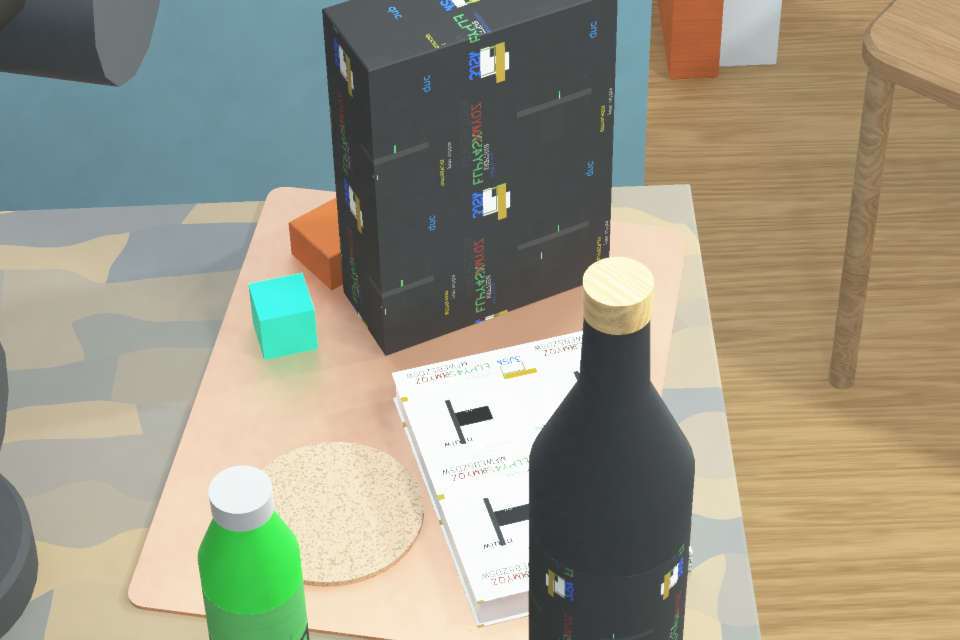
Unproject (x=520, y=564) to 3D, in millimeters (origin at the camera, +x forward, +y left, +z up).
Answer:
(1269, -21, -129)

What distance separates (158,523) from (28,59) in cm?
29.4

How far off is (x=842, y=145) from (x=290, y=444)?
5.323 feet

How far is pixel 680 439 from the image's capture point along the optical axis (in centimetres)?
108.5

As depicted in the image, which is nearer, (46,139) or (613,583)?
(613,583)

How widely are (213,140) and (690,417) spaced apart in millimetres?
653

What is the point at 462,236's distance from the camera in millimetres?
1372

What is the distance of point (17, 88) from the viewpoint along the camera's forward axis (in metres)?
1.856

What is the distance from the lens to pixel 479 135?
132.6 cm

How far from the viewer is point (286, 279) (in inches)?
55.50

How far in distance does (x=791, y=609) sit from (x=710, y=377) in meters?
1.023

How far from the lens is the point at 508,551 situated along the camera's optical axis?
50.20 inches

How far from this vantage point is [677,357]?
1.409m

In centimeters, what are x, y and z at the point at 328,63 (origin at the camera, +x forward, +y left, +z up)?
(131.9, 8.3, 14.1)

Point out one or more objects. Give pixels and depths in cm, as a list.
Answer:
- coaster (346, 510): 132.0 cm
- bottle (611, 482): 106.4 cm

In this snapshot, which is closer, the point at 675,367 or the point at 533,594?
the point at 533,594

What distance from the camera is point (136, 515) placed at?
1.329 metres

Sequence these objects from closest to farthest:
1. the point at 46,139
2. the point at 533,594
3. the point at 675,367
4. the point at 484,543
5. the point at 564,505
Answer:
the point at 564,505, the point at 533,594, the point at 484,543, the point at 675,367, the point at 46,139
